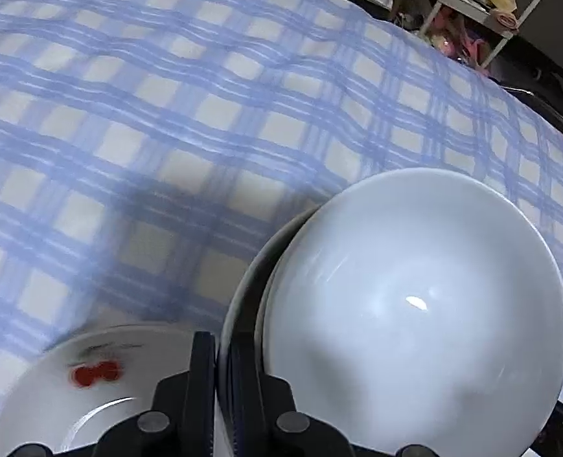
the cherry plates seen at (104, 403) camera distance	7.7 inches
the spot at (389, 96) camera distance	13.2 inches
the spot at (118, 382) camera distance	7.8 inches
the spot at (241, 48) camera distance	12.4 inches
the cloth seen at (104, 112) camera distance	10.3 inches
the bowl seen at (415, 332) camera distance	6.3 inches
